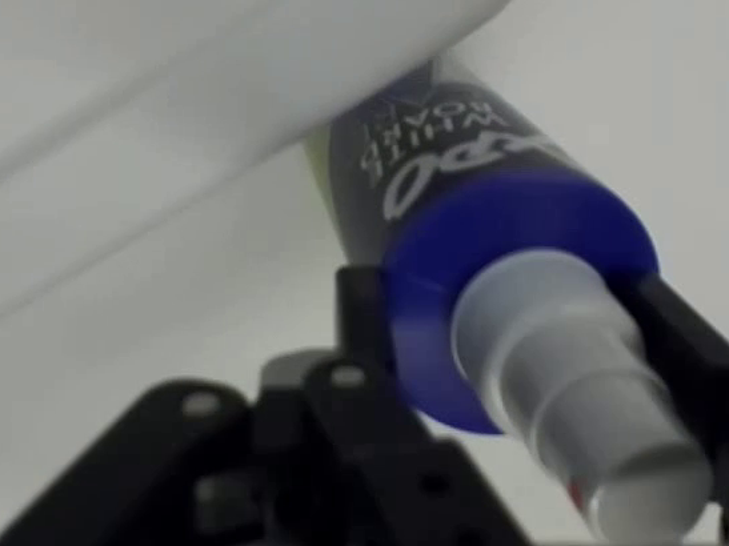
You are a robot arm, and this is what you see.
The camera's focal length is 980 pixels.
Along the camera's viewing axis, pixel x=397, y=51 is 16.3 cm out.
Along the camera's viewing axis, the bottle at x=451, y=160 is 17.7 cm out.
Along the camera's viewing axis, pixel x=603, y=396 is 13.9 cm out.
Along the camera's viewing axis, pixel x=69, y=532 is 9.6 cm out.
